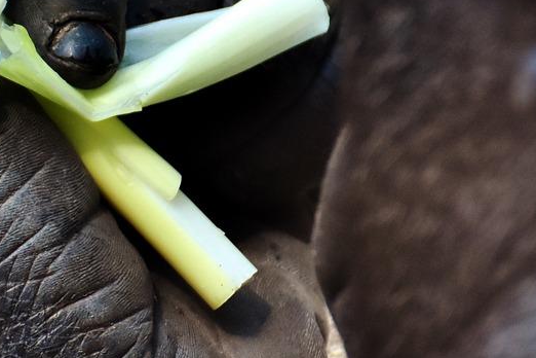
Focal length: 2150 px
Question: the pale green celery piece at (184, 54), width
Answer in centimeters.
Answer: Around 1.9 cm.

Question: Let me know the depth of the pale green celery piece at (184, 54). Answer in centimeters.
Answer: Around 62.6 cm.

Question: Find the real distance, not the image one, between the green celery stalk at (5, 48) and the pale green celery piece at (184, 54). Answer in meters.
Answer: Around 0.056 m.

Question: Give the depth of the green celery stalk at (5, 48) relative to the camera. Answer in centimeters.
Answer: Around 59.9 cm.

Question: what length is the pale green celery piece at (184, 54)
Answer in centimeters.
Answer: Around 9.6 cm.

